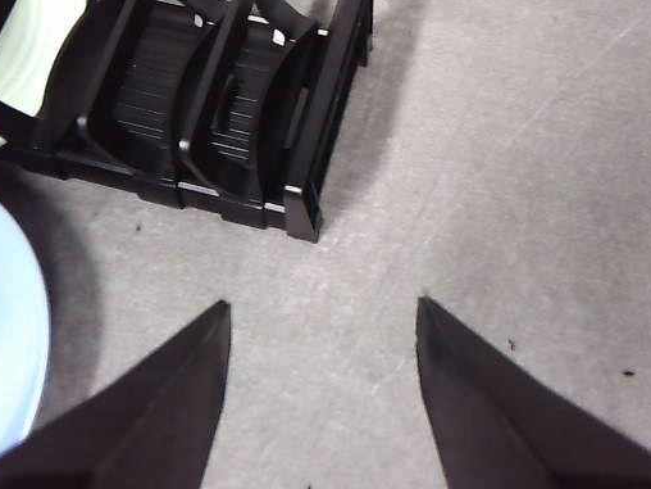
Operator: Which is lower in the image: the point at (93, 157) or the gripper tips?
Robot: In the image, the gripper tips appear lower than the point at (93, 157).
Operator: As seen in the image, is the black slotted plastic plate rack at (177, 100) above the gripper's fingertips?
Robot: Yes.
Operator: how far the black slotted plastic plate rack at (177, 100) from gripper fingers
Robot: Around 20.1cm, I'd say.
